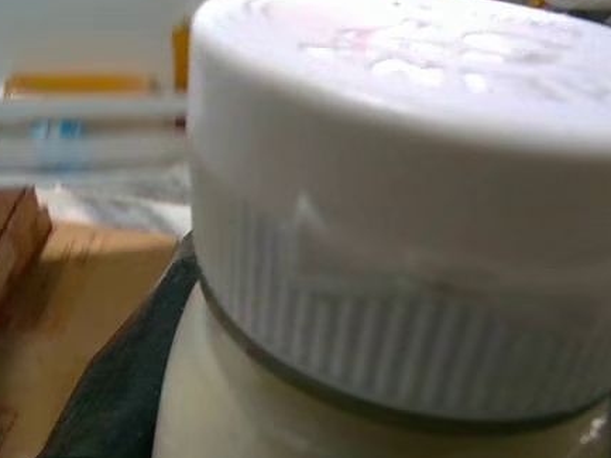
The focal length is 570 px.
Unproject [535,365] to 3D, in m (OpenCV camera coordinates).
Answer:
(0.024, 0.014, 0.060)

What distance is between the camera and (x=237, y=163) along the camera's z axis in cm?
6.2

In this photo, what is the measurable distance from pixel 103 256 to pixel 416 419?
93.4cm

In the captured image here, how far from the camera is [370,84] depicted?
54 mm

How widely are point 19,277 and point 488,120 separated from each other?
936 millimetres

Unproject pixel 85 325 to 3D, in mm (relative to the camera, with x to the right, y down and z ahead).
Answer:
(-327, 144, 864)

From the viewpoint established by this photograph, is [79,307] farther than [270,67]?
Yes

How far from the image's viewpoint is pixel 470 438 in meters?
0.063

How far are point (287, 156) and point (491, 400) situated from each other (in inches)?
1.34

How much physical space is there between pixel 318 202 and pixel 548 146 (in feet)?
0.072

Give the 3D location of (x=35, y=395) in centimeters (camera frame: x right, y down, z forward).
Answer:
(-36.9, 22.7, 79.9)

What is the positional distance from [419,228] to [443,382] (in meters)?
0.017

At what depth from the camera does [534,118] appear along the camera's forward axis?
0.051 m

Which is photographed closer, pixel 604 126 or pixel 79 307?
pixel 604 126

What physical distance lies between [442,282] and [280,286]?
18 millimetres

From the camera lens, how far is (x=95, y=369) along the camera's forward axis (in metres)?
0.068

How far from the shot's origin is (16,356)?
82.6 centimetres

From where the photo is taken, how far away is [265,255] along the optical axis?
2.44 inches

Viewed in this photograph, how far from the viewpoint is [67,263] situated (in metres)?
0.917

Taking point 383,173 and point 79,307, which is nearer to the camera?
point 383,173

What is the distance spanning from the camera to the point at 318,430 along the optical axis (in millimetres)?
62
